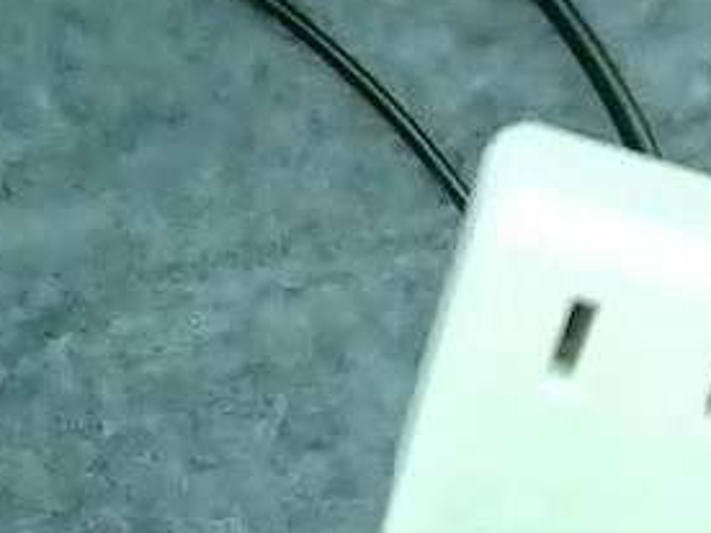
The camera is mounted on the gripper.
**What's the straight distance from the white two-outlet block @ x=616, y=459 over to the point at x=27, y=505, in centimeters?**
about 17 cm

**What's the straight distance from the point at x=171, y=361 over to the point at x=580, y=513, in centimeters?**
about 13 cm

**What's the straight distance from the point at x=642, y=263 over to the point at x=436, y=498, in centimeters?**
about 3 cm

**What's the straight distance from the point at x=619, y=505 over to the point at x=204, y=493, in centimeters?**
about 14 cm

**Going by depth from the camera, is the point at x=580, y=513 the nearer one relative to the point at x=171, y=361?**
yes

